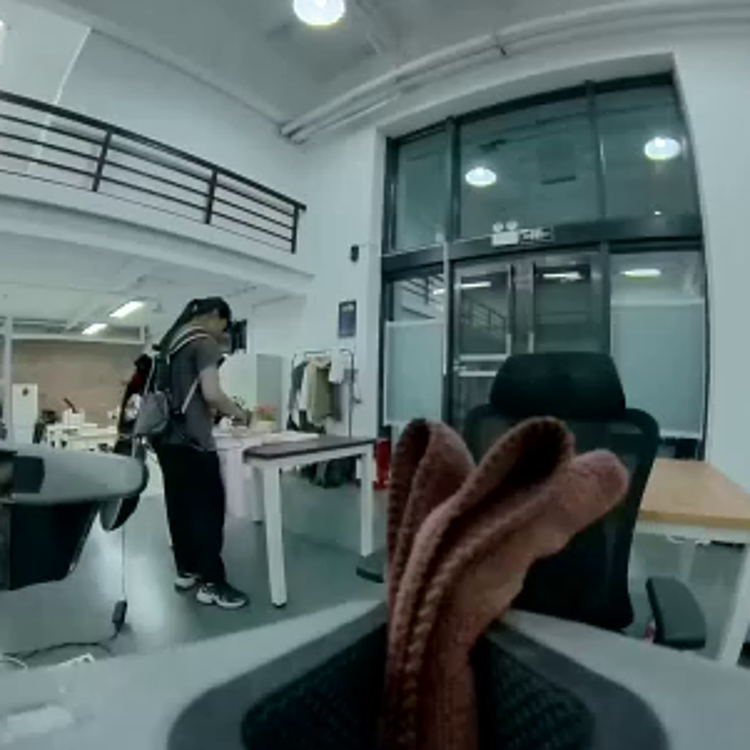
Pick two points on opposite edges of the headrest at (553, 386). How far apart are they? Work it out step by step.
Physical size ≈ 31.5 cm
Opposite edges: (494, 386), (619, 386)
Apparent size = 619 - 494 = 125 px
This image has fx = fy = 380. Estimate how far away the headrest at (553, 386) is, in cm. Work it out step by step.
Distance = focal length · physical size / apparent size = 380 · 31.5 / 125 = 95.8 cm
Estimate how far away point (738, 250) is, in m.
2.383
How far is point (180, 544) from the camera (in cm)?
159.0
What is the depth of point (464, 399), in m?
3.911
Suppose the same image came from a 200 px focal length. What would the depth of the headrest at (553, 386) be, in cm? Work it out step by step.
Distance = focal length · physical size / apparent size = 200 · 31.5 / 125 = 50.4 cm
